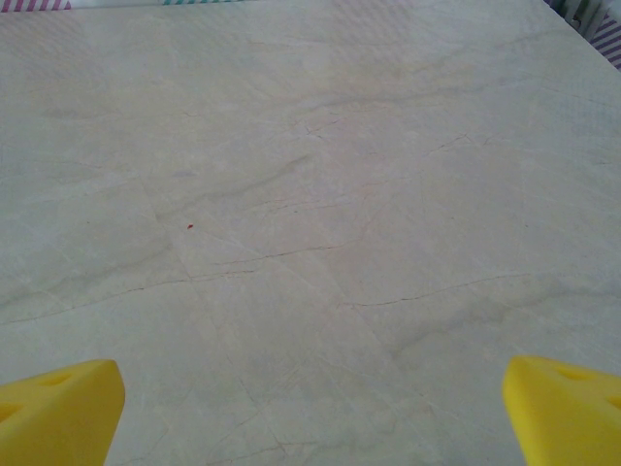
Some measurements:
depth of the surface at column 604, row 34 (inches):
14
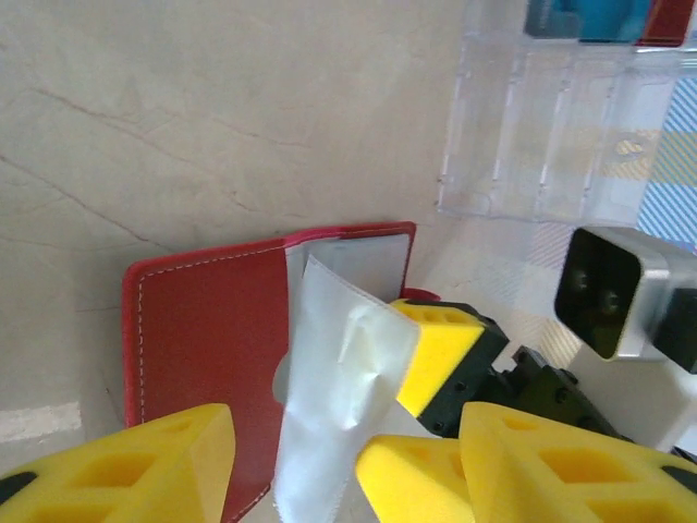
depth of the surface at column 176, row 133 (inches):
5
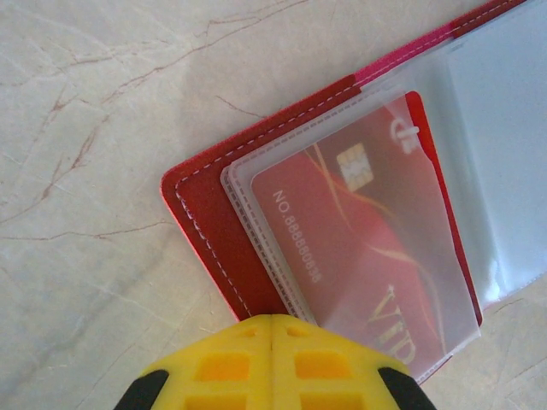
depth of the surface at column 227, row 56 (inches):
3
